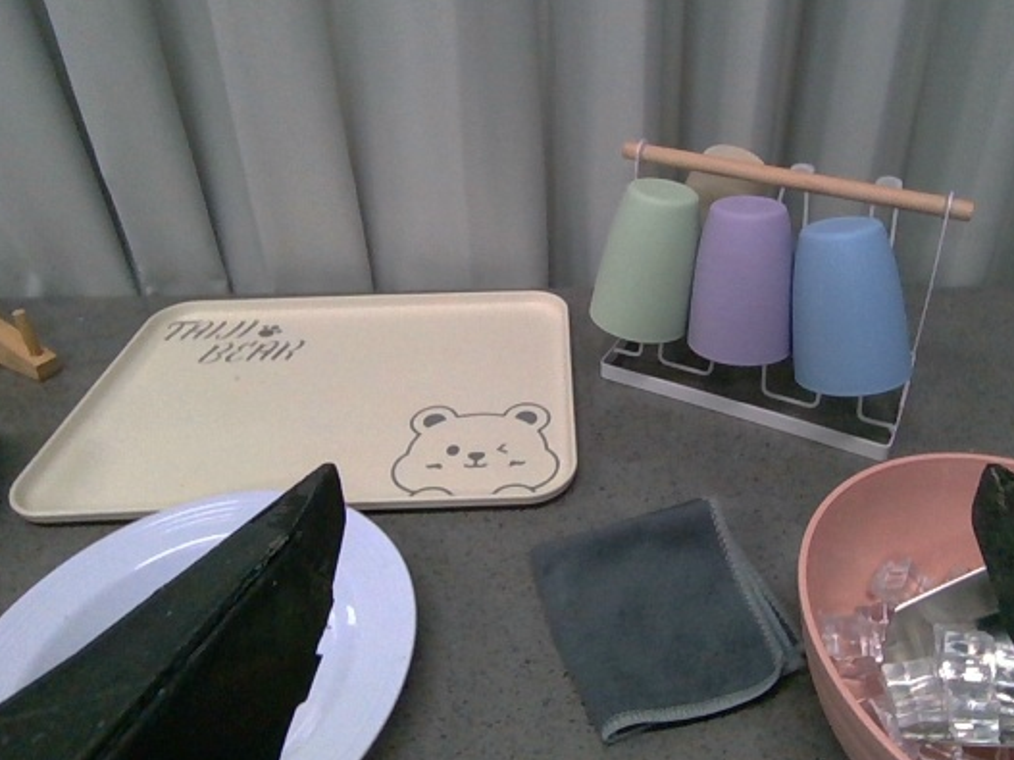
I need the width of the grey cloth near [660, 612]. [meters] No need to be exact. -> I'd estimate 0.12 meters.
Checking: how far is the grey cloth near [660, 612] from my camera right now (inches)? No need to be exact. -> Approximately 17 inches.
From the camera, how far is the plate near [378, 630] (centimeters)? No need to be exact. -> I'd say 39 centimeters.
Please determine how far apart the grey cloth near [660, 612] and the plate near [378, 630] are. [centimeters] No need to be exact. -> About 15 centimeters, straight-line.
